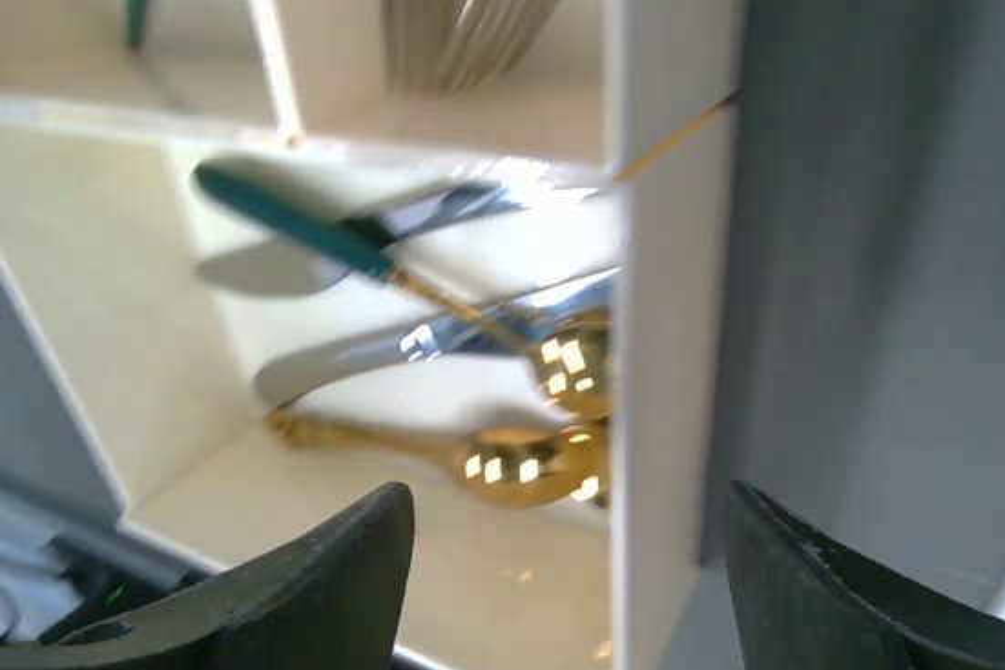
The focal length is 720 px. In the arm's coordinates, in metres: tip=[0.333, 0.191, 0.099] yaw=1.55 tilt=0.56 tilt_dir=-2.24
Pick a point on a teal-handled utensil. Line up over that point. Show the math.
Teal-handled utensil: at (292, 210)
Going straight down, the gripper lands at: (693, 338)
Offset right in the picture ≈ -0.138 m
Offset up in the picture ≈ 0.023 m
Picture right, in the arm's axes = (cos(yaw), sin(yaw)) = (cos(1.55), sin(1.55)) = (0.021, 1.000)
Picture up, in the arm's axes = (-sin(yaw), cos(yaw)) = (-1.000, 0.021)
Move = offset right * picture right + offset up * picture up = -0.138 * (0.021, 1.000) + 0.023 * (-1.000, 0.021) = (-0.026, -0.138) m
New position = tip + move = (0.333, 0.191) + (-0.026, -0.138) = (0.307, 0.053) m
Length of the move = sqrt((-0.026)^2 + (-0.138)^2) = 0.140 m
Lined up before moving (within 0.02 m)? 0.140 >= 0.02, so no
